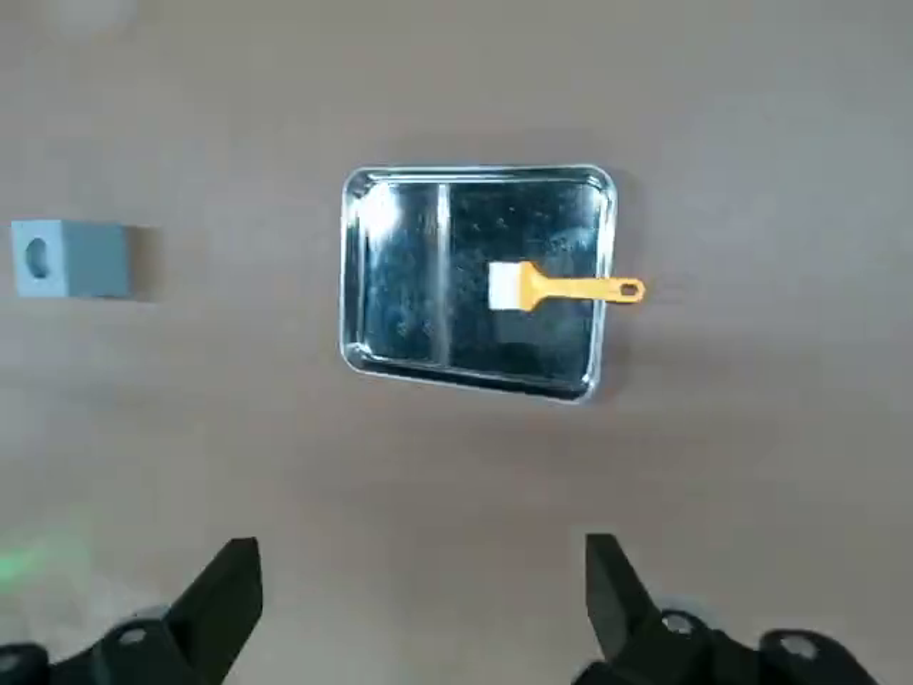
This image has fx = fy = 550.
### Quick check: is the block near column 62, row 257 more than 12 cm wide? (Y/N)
N

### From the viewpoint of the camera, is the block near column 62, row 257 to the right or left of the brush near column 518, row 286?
Left

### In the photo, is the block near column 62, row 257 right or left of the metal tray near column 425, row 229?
Left

